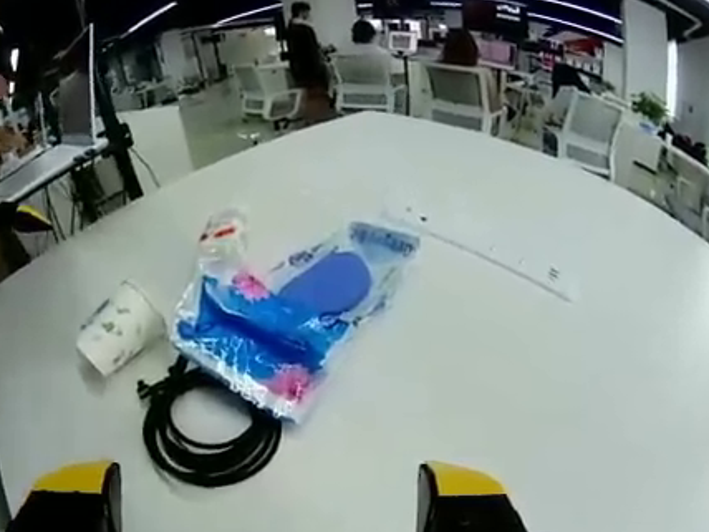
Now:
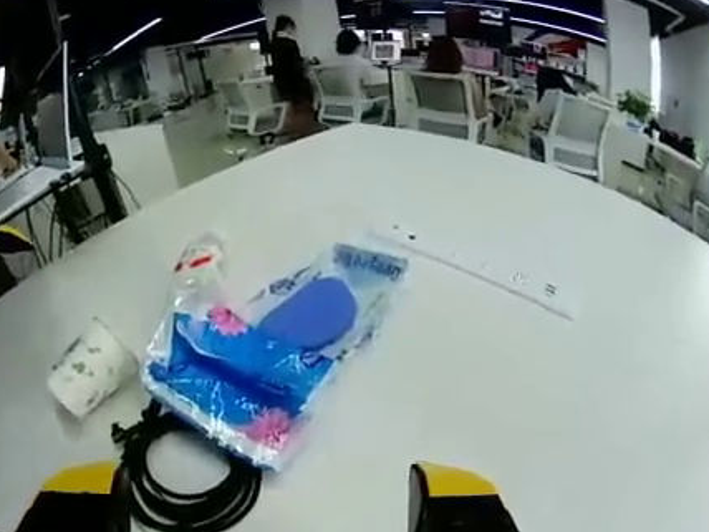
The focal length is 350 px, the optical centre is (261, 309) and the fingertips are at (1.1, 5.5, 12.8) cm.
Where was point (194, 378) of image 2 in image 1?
[220, 337]
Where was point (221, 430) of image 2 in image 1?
[245, 383]
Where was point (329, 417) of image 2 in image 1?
[346, 375]
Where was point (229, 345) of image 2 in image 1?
[253, 308]
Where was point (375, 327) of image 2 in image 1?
[387, 297]
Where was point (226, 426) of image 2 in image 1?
[250, 380]
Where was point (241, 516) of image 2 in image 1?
[261, 465]
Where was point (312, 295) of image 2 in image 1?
[329, 268]
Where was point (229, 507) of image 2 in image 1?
[250, 457]
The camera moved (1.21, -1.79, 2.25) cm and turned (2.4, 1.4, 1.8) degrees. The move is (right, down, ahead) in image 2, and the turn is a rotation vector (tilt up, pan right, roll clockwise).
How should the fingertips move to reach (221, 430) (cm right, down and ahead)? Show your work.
In image 1: (245, 383)
Lens distortion: too large to triangulate
Estimated depth ≈ 23.9 cm
Right of the camera ≈ -2.9 cm
Down from the camera ≈ 8.6 cm
Offset = (right, down, depth) − fingertips = (-2.9, 8.6, 23.9) − (1.1, 5.5, 12.8) = (-4.0, 3.1, 11.1) cm
Is that point where the fingertips would close? no
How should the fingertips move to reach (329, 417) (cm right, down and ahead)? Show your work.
In image 1: (346, 375)
Lens distortion: small
With the camera's turn undone = (346, 375) rotated by (-2.4, -1.4, -1.8) degrees = (340, 387)
Shift in y = 387 − 417 = -30 px
Pixels from centre = 387 − 309 = 78 px
Depth = (focal length × move down − pixels from centre × move ahead) ÷ shift = (350 × (-1.79) − 78 × 2.25) ÷ (-30) = (-626.5 − 175.5) ÷ (-30) = -802 ÷ (-30) = 26.7 cm
Right of the camera ≈ 5.4 cm
Down from the camera ≈ 8.6 cm
Offset = (right, down, depth) − fingertips = (5.4, 8.6, 26.7) − (1.1, 5.5, 12.8) = (4.3, 3.1, 13.9) cm
Is that point where the fingertips would close? no
